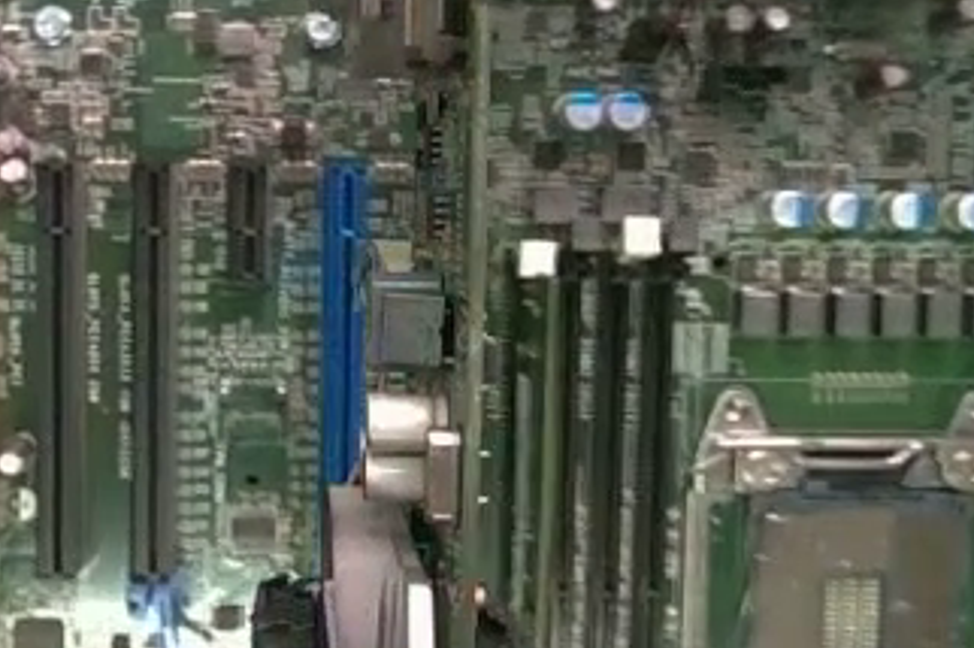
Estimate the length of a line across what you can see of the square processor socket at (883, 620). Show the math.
Real span ≈ 5.1 cm
Endpoints: (745, 620), (969, 620)
Span in pixels = 969 − 745 = 224 px
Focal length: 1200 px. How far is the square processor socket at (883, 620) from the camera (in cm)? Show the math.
Distance from the camera = focal length × real span ÷ span in pixels = 1200 × 5.1 ÷ 224 = 27.3 cm
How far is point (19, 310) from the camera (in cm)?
25.9
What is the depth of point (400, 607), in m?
0.126
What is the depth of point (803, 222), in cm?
25.6
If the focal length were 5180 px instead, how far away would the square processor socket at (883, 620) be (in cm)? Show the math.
Distance from the camera = focal length × real span ÷ span in pixels = 5180 × 5.1 ÷ 224 = 117.9 cm
